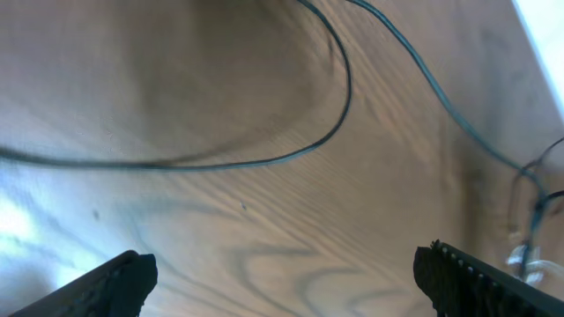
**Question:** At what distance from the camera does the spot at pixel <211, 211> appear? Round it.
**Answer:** 27 cm

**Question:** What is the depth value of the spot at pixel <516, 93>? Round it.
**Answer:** 54 cm

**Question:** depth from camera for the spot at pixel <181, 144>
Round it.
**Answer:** 25 cm

